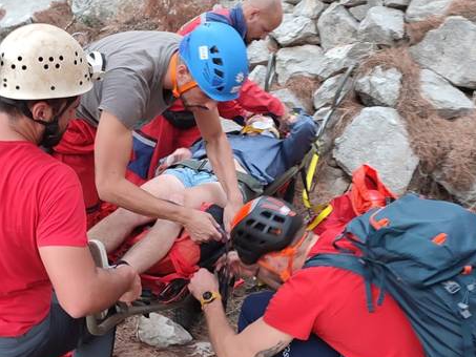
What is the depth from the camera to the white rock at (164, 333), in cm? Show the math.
Edges: (136, 323), (192, 340)
Real span parallel to the image plane ≈ 39.3 cm
Apparent span = sqrt((192 - 136)^2 + (340 - 323)^2) = 59 px
Focal length ≈ 580 px
Depth = focal length * real span / apparent span = 580 * 39.3 / 59 = 386.3 cm
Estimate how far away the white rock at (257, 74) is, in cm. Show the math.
Edges: (262, 65), (257, 84)
Real span parallel to the image plane ≈ 22.5 cm
Apparent span = sqrt((262 - 257)^2 + (84 - 65)^2) = 20 px
Depth = focal length * real span / apparent span = 580 * 22.5 / 20 = 652.5 cm
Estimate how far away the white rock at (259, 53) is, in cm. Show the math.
Edges: (259, 40), (259, 64)
Real span parallel to the image plane ≈ 27.8 cm
Apparent span = 64 - 40 = 24 px
Depth = focal length * real span / apparent span = 580 * 27.8 / 24 = 671.8 cm
